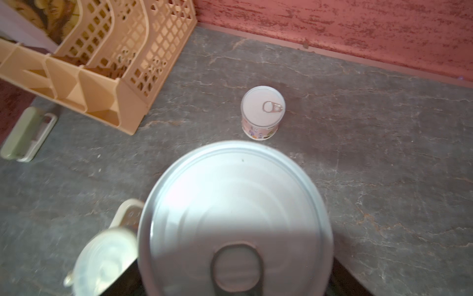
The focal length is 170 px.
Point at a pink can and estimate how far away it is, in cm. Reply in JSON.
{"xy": [263, 104], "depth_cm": 28.7}
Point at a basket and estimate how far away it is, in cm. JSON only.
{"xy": [128, 24], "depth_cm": 34.9}
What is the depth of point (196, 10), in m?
0.44
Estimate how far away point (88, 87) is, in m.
0.31
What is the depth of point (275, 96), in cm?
28.9
